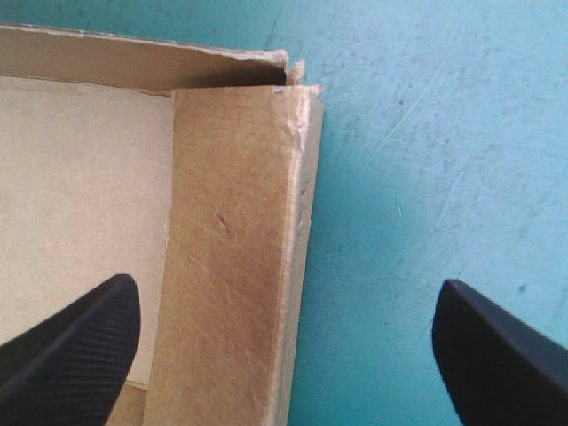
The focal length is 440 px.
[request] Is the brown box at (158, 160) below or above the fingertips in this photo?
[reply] above
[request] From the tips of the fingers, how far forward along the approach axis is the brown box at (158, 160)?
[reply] 14.2 cm
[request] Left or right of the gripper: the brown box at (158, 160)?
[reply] left
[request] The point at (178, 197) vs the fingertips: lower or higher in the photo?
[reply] higher
